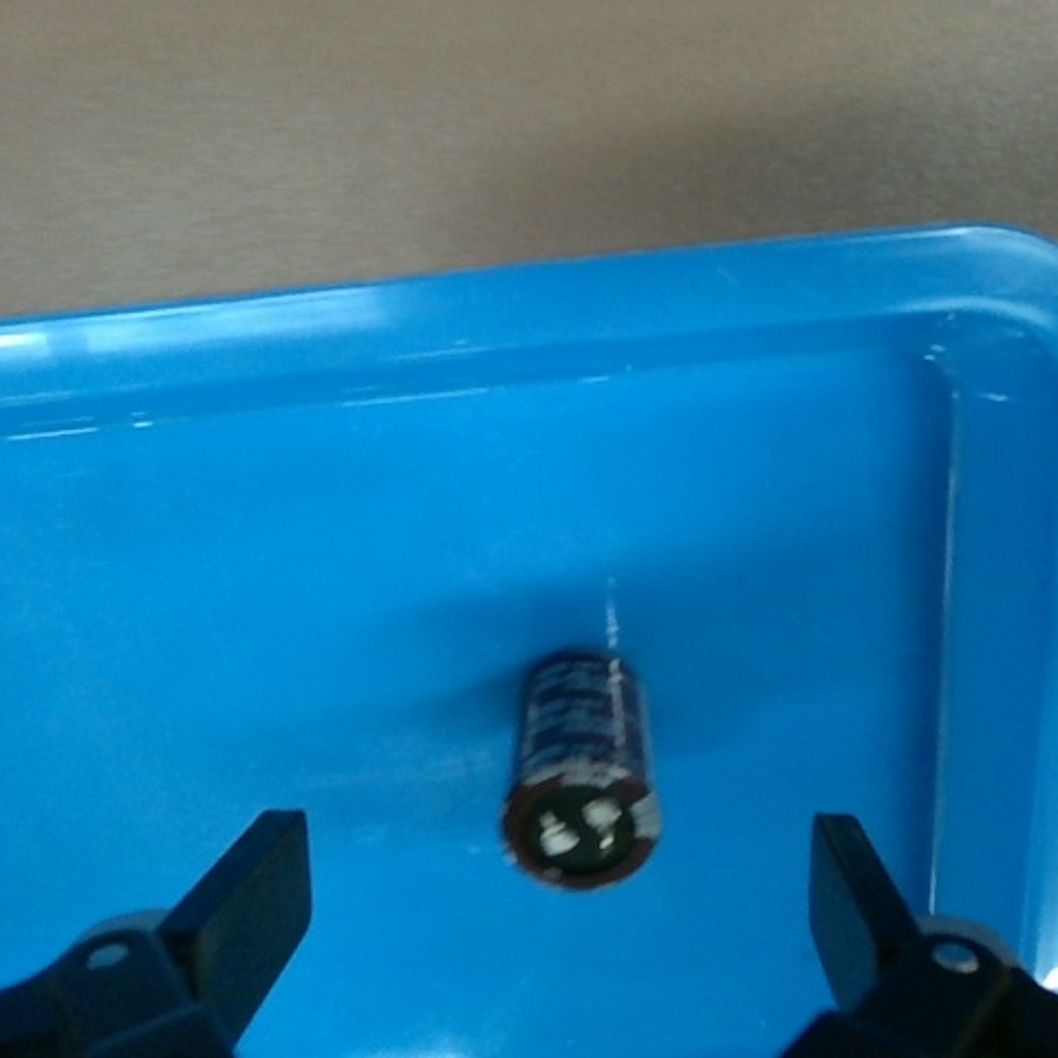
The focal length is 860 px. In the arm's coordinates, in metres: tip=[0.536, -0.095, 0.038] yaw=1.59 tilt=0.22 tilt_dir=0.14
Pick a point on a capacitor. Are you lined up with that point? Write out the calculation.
Capacitor: at (583, 772)
Spot straight below the gripper: (559, 861)
Offset right in the image ≈ 0.005 m
Offset up in the image ≈ 0.021 m
Image right, in the arm's axes = (cos(yaw), sin(yaw)) = (cos(1.59), sin(1.59)) = (-0.019, 1.000)
Image up, in the arm's axes = (-sin(yaw), cos(yaw)) = (-1.000, -0.019)
Move = offset right × image right + offset up × image up = 0.005 × (-0.019, 1.000) + 0.021 × (-1.000, -0.019) = (-0.021, 0.005) m
New position = tip + move = (0.536, -0.095) + (-0.021, 0.005) = (0.515, -0.090) m
Distance to move = √((-0.021)² + 0.005²) = 0.022 m
Lined up (within 0.02 m)? 0.022 ≥ 0.02, so no
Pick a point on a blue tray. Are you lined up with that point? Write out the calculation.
Blue tray: at (232, 552)
Spot straight below the gripper: (559, 861)
Offset right in the image ≈ -0.071 m
Offset up in the image ≈ 0.051 m
Image right, in the arm's axes = (cos(yaw), sin(yaw)) = (cos(1.59), sin(1.59)) = (-0.019, 1.000)
Image up, in the arm's axes = (-sin(yaw), cos(yaw)) = (-1.000, -0.019)
Move = offset right × image right + offset up × image up = -0.071 × (-0.019, 1.000) + 0.051 × (-1.000, -0.019) = (-0.050, -0.072) m
New position = tip + move = (0.536, -0.095) + (-0.050, -0.072) = (0.486, -0.167) m
Distance to move = √((-0.050)² + (-0.072)²) = 0.088 m
Lined up (within 0.02 m)? 0.088 ≥ 0.02, so no
